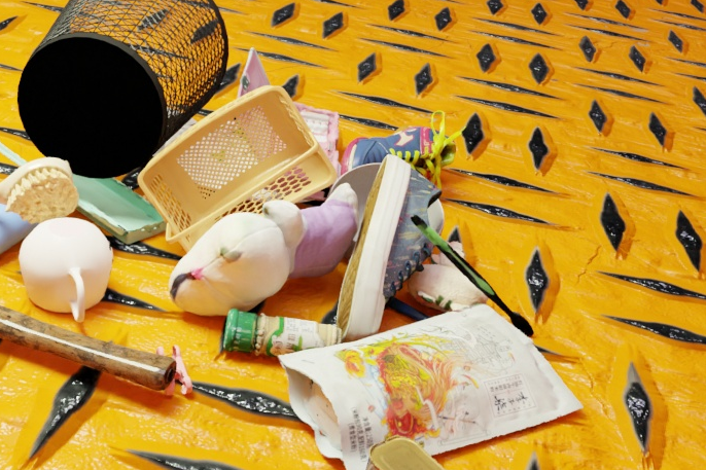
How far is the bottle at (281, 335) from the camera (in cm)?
90.0
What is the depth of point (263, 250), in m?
0.919
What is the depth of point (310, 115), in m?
1.165
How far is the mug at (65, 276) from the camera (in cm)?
91.6
